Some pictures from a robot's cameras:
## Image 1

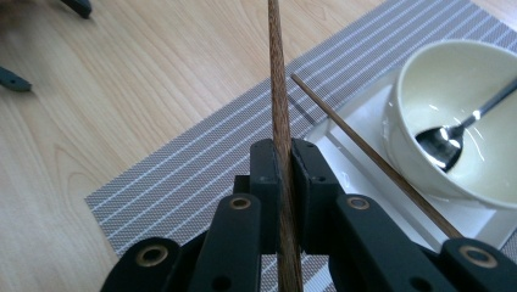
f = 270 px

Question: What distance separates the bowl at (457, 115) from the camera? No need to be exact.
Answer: 22 cm or so.

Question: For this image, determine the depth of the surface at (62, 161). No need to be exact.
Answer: The surface at (62, 161) sits about 21 cm away.

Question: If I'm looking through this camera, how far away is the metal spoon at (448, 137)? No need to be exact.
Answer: 20 cm.

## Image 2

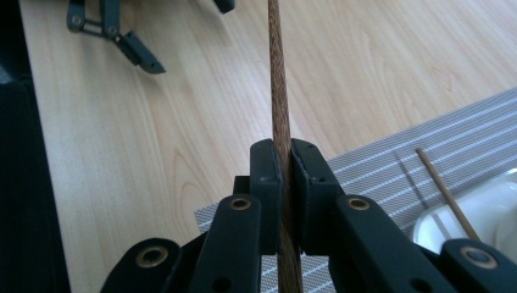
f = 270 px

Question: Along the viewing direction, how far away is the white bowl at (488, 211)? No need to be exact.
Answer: The camera is 23 cm from the white bowl at (488, 211).

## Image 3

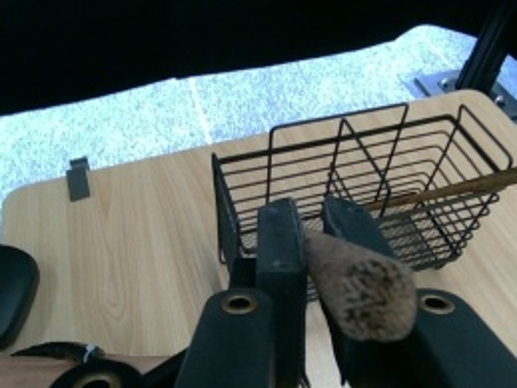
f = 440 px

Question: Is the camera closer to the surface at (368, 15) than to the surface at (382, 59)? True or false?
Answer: true

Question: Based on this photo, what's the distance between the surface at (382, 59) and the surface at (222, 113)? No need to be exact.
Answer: Looks like 69 cm.

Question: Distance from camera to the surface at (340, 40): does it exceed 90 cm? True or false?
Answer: true

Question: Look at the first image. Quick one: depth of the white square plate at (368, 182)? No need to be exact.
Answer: The white square plate at (368, 182) sits about 22 cm away.

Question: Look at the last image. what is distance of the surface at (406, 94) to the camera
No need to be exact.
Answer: Looks like 158 cm.

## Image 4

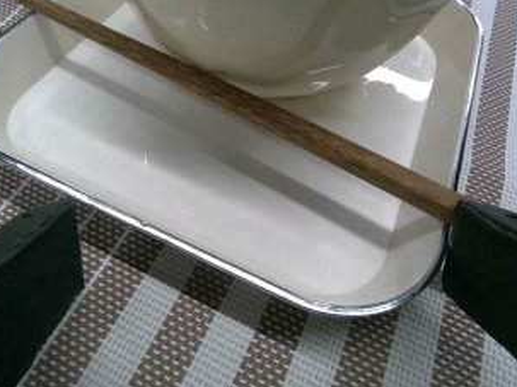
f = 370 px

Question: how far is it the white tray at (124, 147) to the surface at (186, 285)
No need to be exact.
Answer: Looks like 5 cm.

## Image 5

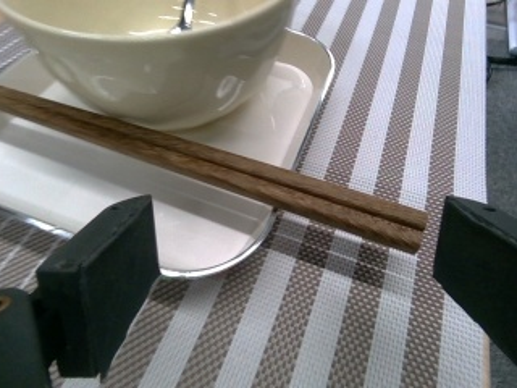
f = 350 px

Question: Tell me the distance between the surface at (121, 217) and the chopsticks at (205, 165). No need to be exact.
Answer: About 6 cm.

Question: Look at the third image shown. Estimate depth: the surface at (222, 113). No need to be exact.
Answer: Depth: 150 cm.

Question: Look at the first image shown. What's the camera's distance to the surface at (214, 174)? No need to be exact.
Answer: Maybe 22 cm.

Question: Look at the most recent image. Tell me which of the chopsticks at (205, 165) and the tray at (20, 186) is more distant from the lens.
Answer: The tray is further.

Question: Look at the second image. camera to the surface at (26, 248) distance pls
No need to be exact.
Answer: I'd estimate 22 cm.

